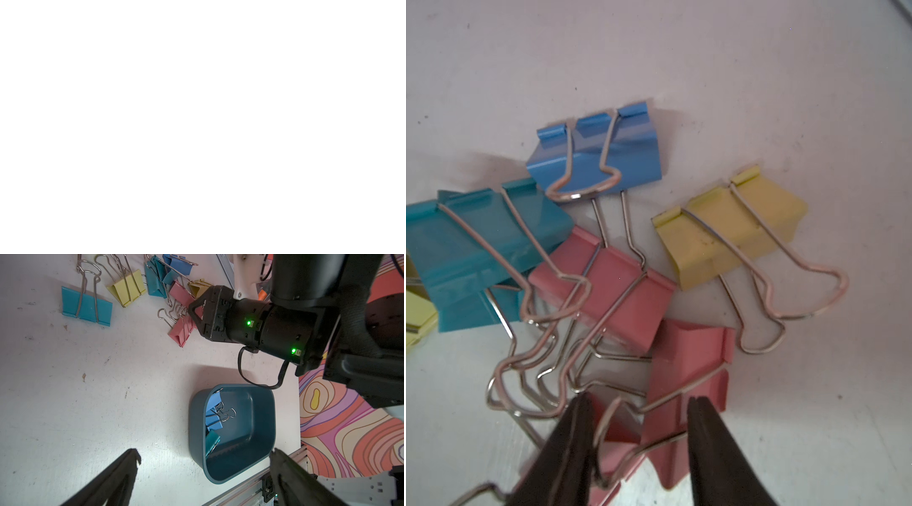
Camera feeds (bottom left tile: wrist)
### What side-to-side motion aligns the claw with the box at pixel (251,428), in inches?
Right 5.5 inches.

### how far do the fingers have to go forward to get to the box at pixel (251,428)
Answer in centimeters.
23.8 centimeters.

